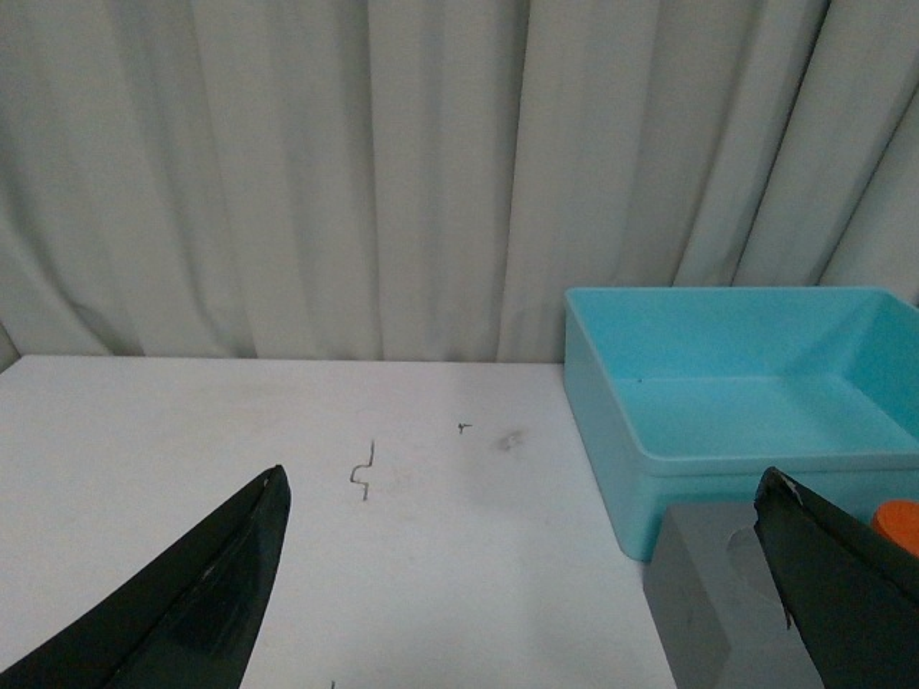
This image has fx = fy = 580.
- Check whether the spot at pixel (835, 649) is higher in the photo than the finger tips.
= no
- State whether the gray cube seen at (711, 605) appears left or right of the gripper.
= right
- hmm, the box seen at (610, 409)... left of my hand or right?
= right
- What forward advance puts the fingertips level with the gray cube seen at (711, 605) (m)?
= 0.105
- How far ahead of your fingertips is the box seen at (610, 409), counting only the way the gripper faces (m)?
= 0.255
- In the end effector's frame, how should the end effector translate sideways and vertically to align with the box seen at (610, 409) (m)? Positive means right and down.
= [0.100, 0.169]
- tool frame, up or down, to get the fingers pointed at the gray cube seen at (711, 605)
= down
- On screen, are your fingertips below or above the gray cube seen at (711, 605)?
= above
